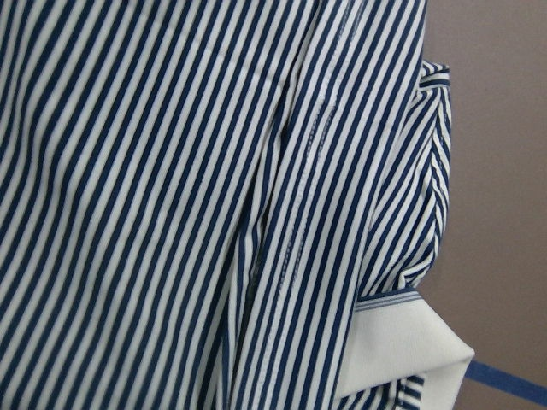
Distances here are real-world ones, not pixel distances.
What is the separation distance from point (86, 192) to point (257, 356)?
10.0cm

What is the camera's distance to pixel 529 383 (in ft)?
0.70

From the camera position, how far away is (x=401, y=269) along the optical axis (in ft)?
0.63

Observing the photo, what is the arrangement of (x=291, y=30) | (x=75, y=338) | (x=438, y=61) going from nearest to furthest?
(x=75, y=338) → (x=291, y=30) → (x=438, y=61)

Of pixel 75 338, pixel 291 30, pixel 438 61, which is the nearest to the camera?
pixel 75 338

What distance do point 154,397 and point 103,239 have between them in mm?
69

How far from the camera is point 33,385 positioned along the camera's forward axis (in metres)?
0.15

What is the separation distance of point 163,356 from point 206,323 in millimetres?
22

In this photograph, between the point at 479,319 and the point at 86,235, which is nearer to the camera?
the point at 86,235

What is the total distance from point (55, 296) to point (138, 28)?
0.12m

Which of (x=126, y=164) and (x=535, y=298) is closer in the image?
(x=126, y=164)

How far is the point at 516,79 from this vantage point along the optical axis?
0.23 metres

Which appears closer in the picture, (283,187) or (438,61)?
(283,187)

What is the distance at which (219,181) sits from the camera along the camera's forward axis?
0.591 ft

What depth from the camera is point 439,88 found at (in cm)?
21.1

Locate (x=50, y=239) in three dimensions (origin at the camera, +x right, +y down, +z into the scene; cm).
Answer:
(-9.1, 1.5, 16.1)

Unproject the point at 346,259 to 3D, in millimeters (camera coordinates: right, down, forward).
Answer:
(33, 26, 183)

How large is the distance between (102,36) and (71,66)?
0.02 m

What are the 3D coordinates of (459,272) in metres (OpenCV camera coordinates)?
(0.098, 0.036, 0.210)

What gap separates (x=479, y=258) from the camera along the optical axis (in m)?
0.21

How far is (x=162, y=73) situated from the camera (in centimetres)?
17.7

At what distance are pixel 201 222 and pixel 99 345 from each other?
0.212 feet

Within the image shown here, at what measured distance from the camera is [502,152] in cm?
22.5
